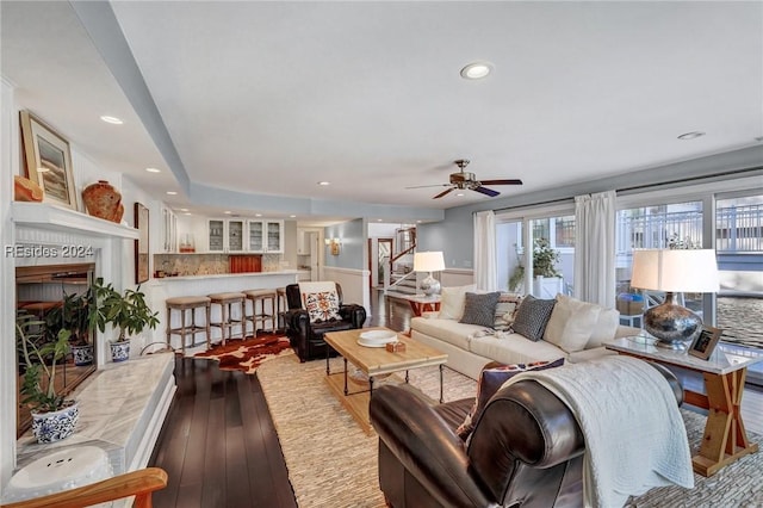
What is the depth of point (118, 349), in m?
3.039
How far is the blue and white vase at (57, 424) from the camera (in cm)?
183.5
